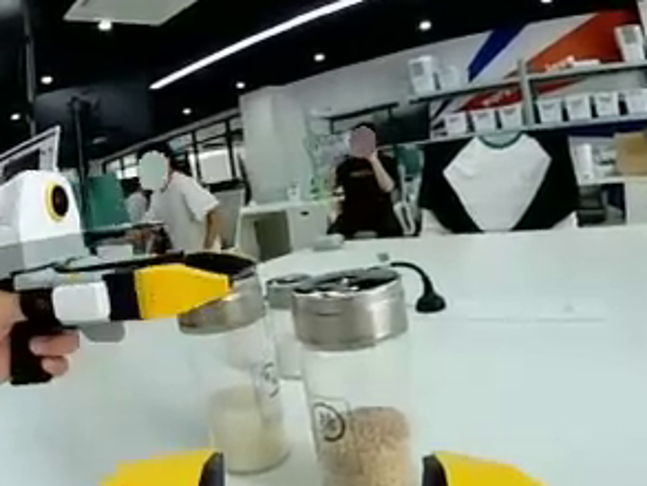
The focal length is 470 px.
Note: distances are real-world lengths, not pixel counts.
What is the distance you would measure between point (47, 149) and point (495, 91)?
4968 millimetres

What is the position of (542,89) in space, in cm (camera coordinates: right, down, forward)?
(240.9, -169.7, 453.3)

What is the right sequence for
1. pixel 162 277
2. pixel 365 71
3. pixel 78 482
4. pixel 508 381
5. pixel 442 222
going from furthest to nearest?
pixel 365 71, pixel 442 222, pixel 508 381, pixel 78 482, pixel 162 277

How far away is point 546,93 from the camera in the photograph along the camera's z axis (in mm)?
4513

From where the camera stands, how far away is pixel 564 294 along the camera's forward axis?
51.0 cm

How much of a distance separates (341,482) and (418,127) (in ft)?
13.174

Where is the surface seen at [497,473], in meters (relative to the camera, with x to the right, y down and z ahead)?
(0.039, 0.051, 0.089)

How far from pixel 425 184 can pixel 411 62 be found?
14.533 ft

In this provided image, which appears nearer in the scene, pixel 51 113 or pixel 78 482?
pixel 78 482

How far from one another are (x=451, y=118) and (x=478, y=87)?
49.2cm

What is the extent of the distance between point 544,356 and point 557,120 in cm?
483.9

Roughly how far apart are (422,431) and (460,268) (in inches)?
19.68

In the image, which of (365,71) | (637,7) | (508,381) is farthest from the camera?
(365,71)

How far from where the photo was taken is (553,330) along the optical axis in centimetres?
41.0

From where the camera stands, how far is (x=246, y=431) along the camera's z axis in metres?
0.253

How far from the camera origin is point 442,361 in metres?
0.396

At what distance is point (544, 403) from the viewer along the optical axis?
0.286 metres

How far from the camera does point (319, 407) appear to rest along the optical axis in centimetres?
20.8

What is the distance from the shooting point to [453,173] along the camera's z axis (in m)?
1.335

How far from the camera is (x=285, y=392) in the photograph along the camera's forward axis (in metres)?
0.383

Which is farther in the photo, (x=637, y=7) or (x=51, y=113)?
(x=637, y=7)

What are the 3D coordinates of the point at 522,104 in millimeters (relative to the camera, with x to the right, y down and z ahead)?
(2189, -1525, 4642)

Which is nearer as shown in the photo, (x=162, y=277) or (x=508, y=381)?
(x=162, y=277)
